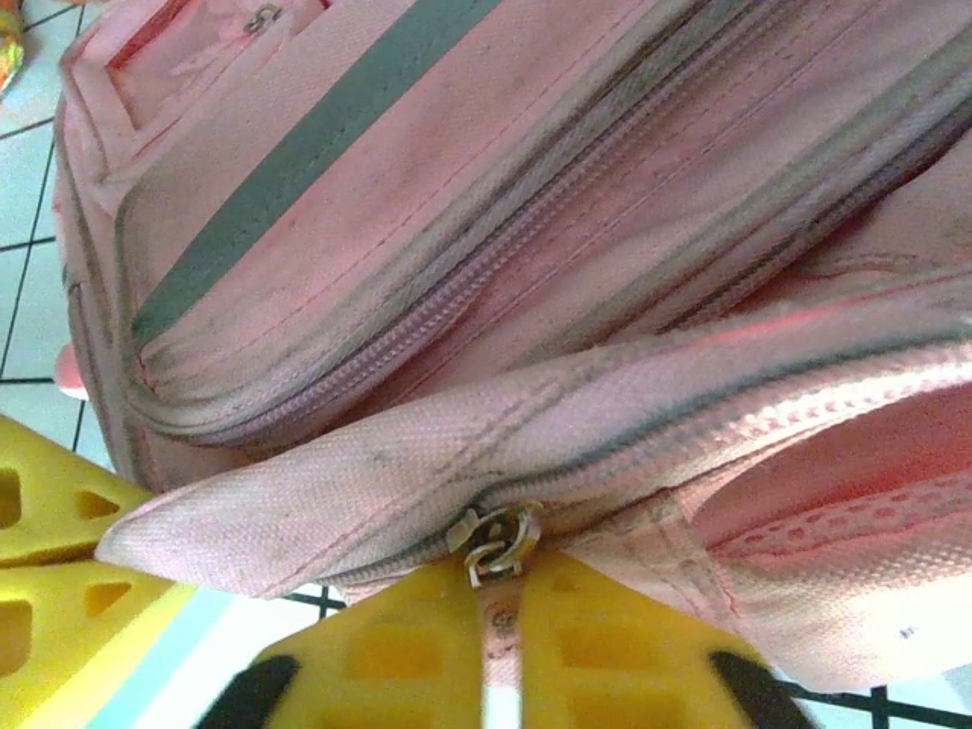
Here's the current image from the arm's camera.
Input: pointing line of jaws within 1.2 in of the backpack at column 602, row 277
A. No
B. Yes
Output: A
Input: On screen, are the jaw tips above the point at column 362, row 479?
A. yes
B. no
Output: B
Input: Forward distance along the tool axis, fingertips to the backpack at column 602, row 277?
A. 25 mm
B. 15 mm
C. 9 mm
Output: A
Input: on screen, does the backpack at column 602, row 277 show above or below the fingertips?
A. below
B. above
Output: B
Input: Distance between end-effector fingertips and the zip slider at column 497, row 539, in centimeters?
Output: 1.3 cm
